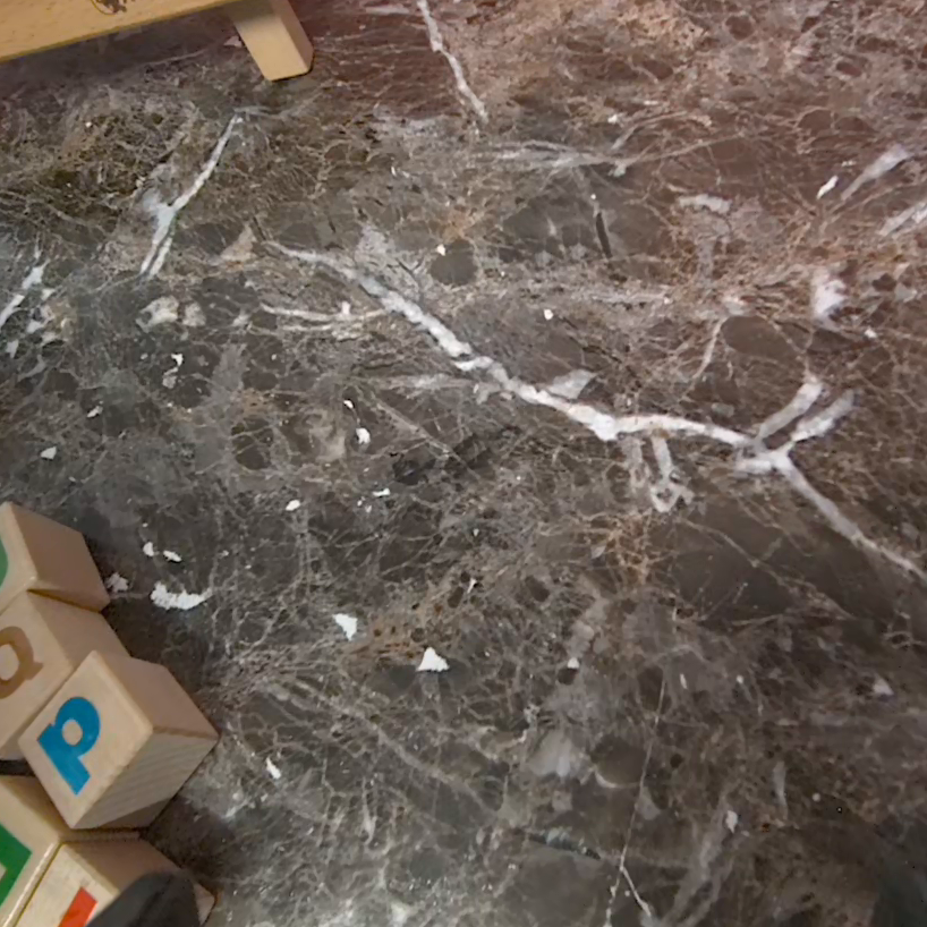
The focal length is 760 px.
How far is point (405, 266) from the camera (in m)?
0.26
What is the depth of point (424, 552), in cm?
21.8
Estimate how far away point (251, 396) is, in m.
0.25
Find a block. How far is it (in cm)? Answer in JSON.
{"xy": [121, 738], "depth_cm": 18.8}
